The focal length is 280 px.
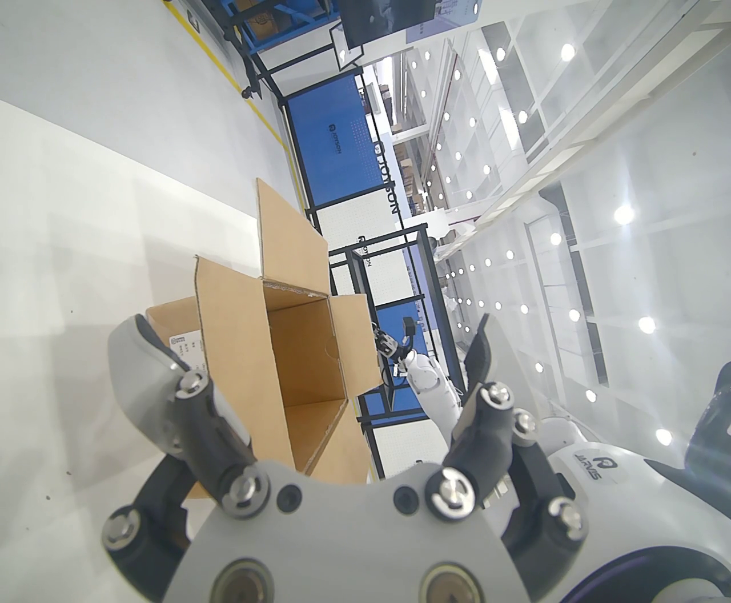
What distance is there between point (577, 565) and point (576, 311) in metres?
5.252

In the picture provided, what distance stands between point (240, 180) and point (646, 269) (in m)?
4.877

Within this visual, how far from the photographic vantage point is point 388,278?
10.938 feet

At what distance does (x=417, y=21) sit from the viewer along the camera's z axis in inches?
93.28

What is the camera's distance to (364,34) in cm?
234.3

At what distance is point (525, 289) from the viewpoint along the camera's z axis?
5203 millimetres

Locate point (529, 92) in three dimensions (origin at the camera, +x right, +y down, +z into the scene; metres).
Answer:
(2.662, -3.162, 3.808)

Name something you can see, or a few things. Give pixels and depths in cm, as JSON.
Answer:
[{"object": "box", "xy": [228, 309], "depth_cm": 21.7}]

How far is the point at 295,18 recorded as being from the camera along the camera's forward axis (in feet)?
7.707

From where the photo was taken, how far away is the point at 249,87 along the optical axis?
2.291 m

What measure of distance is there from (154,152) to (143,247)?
121.1cm

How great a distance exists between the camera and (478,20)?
2.829 metres

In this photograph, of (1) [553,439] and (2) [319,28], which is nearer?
(1) [553,439]

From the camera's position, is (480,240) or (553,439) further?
(480,240)

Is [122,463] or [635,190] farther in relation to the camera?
[635,190]

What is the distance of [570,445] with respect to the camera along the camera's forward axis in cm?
51.6

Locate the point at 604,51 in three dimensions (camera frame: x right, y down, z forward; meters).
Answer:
(2.931, -2.925, 2.725)

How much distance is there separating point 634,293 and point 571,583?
4.835 metres
